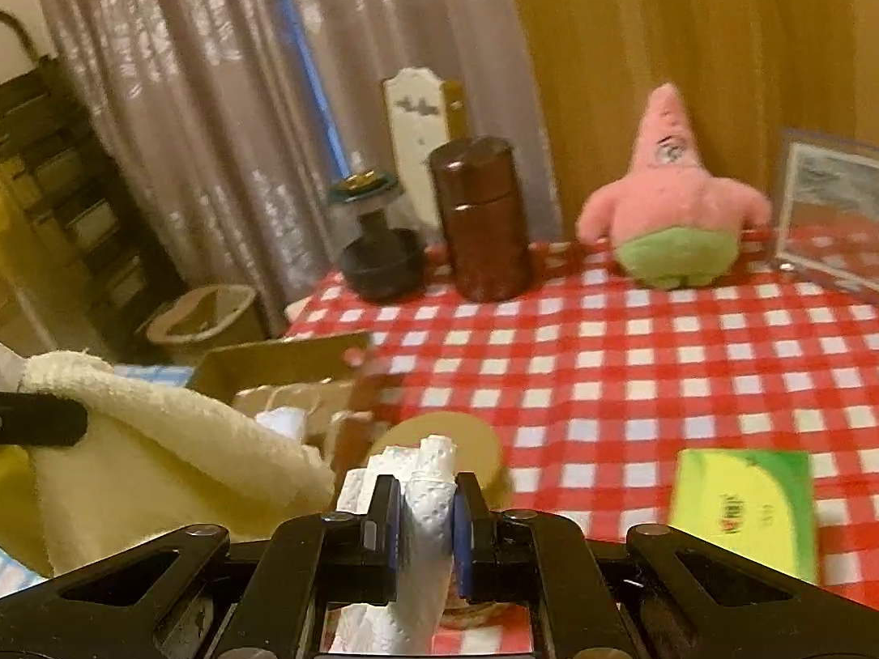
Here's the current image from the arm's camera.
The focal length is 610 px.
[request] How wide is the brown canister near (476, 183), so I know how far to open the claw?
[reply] ~0.103 metres
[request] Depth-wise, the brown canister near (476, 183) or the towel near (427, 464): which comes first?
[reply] the towel
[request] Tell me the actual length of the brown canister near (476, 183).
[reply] ~0.209 metres
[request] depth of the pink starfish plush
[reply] ~0.637 metres
